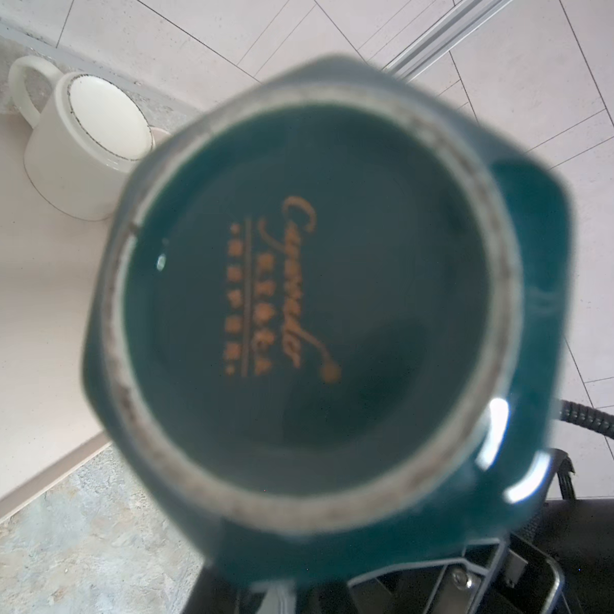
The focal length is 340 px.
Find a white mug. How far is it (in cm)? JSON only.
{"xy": [91, 137], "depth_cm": 25.9}
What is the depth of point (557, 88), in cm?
48.4
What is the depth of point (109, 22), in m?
0.38
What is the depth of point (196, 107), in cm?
53.1
